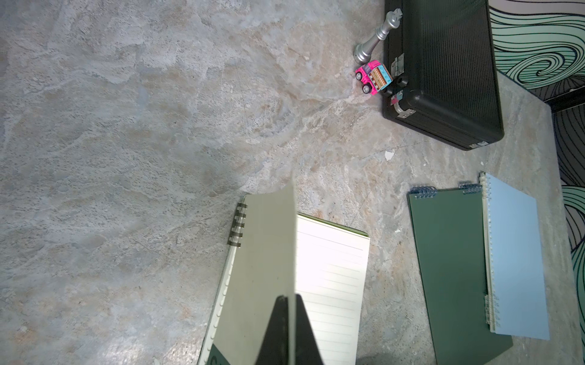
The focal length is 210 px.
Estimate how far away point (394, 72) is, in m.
0.32
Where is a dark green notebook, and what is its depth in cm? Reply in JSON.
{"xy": [448, 216], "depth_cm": 35.2}
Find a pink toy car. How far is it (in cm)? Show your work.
Location: (372, 74)
Endpoints: (366, 64), (380, 90)
Size in pixels = sqrt((380 - 366)^2 + (90 - 64)^2) = 30 px
Actual size ≈ 4.3 cm
Distance from the camera = focal length * actual size / size in pixels = 210 * 4.3 / 30 = 30.1 cm
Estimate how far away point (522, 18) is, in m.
0.43
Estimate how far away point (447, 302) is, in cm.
32.1
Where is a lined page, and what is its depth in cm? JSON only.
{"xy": [332, 250], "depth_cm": 26.9}
